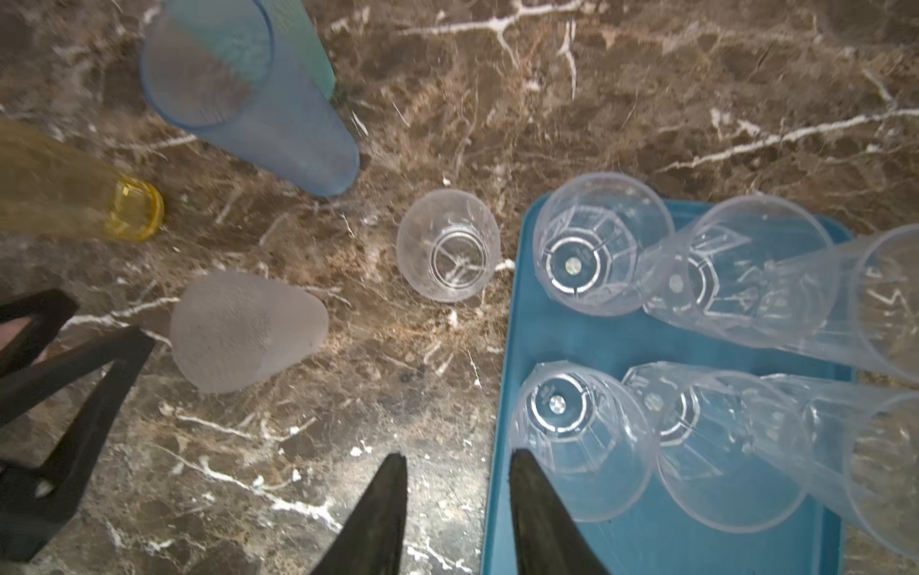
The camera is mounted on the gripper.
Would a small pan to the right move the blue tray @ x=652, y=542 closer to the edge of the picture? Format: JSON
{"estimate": "no"}
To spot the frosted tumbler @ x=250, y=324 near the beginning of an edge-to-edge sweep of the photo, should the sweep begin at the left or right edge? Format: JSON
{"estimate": "left"}
